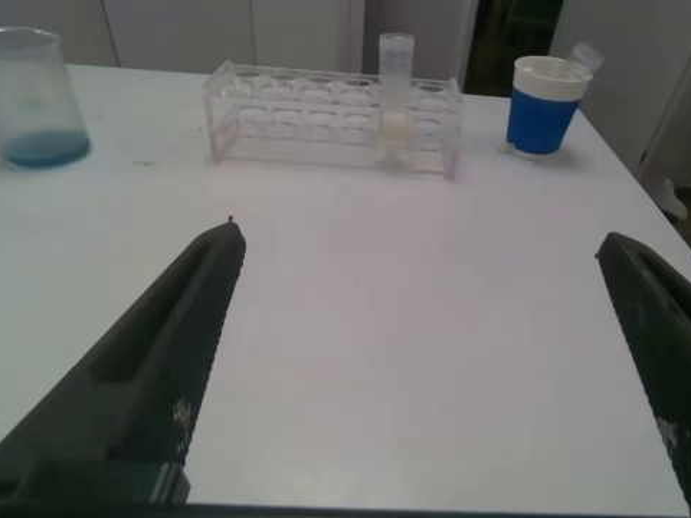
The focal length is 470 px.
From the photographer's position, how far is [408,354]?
0.931 feet

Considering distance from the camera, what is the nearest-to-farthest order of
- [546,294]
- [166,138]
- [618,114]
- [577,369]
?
[577,369]
[546,294]
[166,138]
[618,114]

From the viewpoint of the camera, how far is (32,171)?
449mm

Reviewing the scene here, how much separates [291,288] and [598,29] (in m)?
1.435

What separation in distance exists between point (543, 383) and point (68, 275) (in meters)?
0.322

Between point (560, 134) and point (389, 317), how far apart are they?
0.310 meters

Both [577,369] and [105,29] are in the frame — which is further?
[105,29]

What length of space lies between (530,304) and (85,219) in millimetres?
351

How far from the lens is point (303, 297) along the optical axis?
32.3cm

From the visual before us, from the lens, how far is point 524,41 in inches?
92.35

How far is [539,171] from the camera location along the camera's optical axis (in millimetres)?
471

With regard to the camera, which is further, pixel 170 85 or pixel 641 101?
pixel 641 101

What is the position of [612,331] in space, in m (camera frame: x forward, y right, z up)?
(0.300, 0.180, -0.049)

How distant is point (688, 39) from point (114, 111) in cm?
148.9

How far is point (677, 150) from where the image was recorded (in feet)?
4.997

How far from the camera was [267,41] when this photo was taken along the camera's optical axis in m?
1.265

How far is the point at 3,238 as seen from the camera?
37.1 centimetres

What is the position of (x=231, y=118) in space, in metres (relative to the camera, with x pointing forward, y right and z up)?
(0.473, -0.112, 0.139)

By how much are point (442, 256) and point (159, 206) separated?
24.1cm

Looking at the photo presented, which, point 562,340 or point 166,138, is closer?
point 562,340

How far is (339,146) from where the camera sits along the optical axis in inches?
19.06

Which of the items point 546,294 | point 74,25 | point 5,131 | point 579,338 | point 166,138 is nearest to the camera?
point 579,338

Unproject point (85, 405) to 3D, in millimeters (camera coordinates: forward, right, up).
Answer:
(71, -38, -22)
